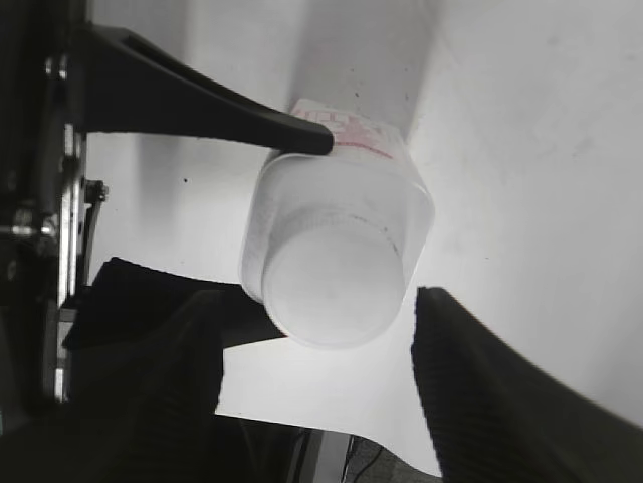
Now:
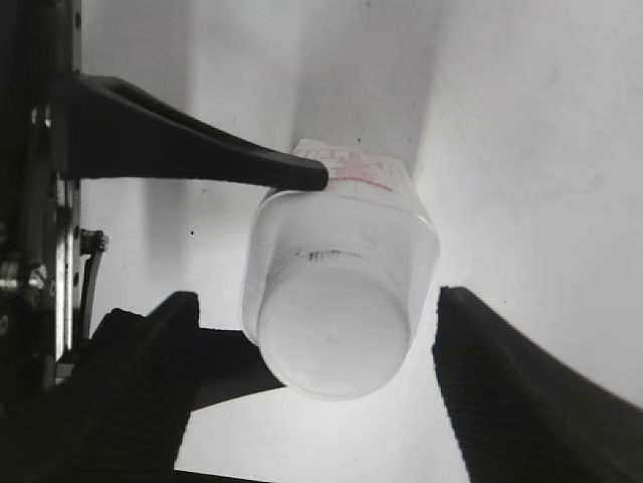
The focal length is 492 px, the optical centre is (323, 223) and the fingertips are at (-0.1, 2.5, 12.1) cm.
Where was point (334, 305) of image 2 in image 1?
[335, 266]
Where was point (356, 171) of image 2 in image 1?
[356, 136]
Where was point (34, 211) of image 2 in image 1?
[48, 162]
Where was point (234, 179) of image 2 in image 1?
[243, 140]
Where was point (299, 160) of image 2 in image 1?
[306, 122]
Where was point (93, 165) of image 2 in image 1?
[109, 120]
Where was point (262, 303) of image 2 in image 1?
[266, 262]
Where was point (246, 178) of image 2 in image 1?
[254, 139]
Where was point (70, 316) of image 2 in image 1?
[74, 263]
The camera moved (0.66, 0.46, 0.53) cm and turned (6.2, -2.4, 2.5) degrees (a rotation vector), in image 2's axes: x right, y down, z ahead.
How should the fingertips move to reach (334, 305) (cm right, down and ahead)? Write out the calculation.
Match in image 1: (335, 266)
Lens distortion: small
With the camera's turn undone = (335, 266) rotated by (-6.2, 2.4, -2.5) degrees = (359, 319)
Parallax in x = 359 - 334 = 25 px
Pixels from centre = 359 - 323 = 36 px
Depth = (focal length × move right - pixels from centre × move ahead) / parallax = (492 × 0.66 - 36 × 0.53) / 25 = (324.72 - 19.08) / 25 = 305.64 / 25 = 12.2 cm
Right of the camera = (x - centre x) × depth / focal length = (334 - 323) × 12.2 / 492 = 0.3 cm
Down from the camera = (y - centre y) × depth / focal length = (305 - 223) × 12.2 / 492 = 2.0 cm
Offset = (right, down, depth) - fingertips = (0.3, 2.0, 12.2) - (-0.1, 2.5, 12.1) = (0.4, -0.5, 0.1) cm
If I closed now, would that point be between the fingertips? yes
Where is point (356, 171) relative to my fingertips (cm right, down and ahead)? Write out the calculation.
Match in image 1: (356, 136)
Lens distortion: small
With the camera's turn undone = (356, 136) rotated by (-6.2, 2.4, -2.5) degrees = (374, 188)
Parallax in x = 374 - 356 = 18 px
Pixels from centre = 374 - 323 = 51 px
Depth = (focal length × move right - pixels from centre × move ahead) / parallax = (492 × 0.66 - 51 × 0.53) / 18 = (324.72 - 27.03) / 18 = 297.69 / 18 = 16.5 cm
Right of the camera = (x - centre x) × depth / focal length = (356 - 323) × 16.5 / 492 = 1.1 cm
Down from the camera = (y - centre y) × depth / focal length = (171 - 223) × 16.5 / 492 = -1.7 cm
Offset = (right, down, depth) - fingertips = (1.1, -1.7, 16.5) - (-0.1, 2.5, 12.1) = (1.2, -4.2, 4.4) cm
If I closed now, would that point be between the fingertips? no
